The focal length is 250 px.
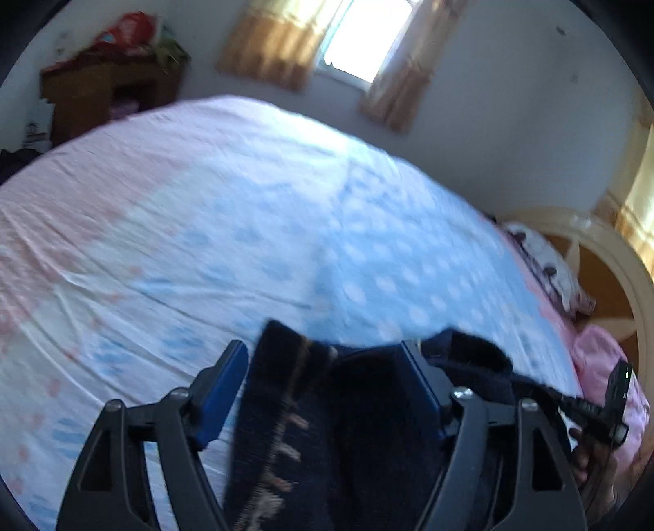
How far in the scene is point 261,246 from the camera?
257mm

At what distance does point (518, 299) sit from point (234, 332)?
0.66 metres

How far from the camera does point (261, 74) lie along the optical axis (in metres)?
1.31

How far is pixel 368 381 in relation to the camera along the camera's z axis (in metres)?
0.16

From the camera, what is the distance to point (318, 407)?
14.3 centimetres

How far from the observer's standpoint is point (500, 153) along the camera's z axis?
1.54 m

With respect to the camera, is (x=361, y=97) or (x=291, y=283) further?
(x=361, y=97)

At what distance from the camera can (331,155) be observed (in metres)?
0.58

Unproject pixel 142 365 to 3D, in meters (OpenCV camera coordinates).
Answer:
(-0.118, 0.057, 0.129)

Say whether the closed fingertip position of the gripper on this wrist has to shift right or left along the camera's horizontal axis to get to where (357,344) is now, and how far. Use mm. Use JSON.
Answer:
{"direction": "right", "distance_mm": 34}

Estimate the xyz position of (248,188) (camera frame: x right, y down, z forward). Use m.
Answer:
(-0.101, -0.129, 0.329)

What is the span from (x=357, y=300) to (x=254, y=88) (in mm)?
1932

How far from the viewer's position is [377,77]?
1.30m

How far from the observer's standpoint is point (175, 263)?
0.641 feet

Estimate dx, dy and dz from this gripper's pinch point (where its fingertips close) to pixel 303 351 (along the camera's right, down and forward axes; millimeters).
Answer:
(-10, 11, 23)

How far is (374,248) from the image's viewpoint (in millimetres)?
350

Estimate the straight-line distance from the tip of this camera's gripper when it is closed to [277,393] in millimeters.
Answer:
44

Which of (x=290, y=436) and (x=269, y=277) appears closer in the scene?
(x=290, y=436)

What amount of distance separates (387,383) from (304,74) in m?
1.92

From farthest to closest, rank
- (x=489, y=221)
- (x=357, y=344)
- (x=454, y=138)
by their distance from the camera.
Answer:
(x=454, y=138) → (x=489, y=221) → (x=357, y=344)

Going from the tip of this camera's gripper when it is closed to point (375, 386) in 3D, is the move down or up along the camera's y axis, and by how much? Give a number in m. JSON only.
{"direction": "down", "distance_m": 0.037}

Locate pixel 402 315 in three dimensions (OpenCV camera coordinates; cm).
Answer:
(9.3, 4.1, 26.9)

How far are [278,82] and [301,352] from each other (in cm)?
191.0

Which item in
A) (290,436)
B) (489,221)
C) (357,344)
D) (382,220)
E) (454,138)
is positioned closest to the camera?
(290,436)

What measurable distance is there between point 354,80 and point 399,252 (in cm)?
175.9

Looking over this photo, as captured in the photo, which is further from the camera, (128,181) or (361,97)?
(361,97)

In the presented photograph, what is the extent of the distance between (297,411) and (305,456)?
0.03 metres
